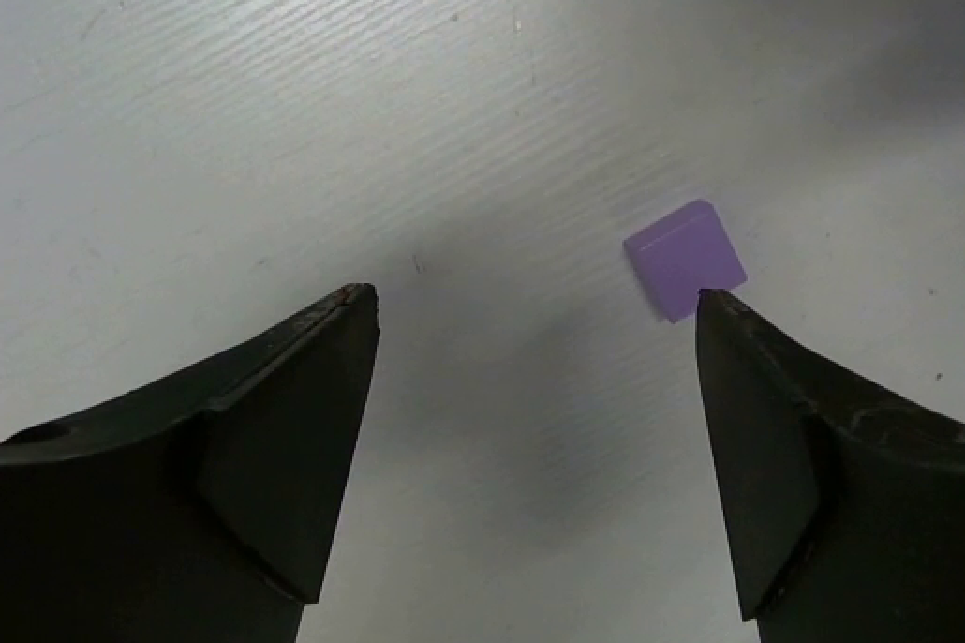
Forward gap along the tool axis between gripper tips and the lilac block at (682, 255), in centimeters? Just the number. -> 6
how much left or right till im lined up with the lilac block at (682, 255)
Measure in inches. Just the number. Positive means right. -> 2
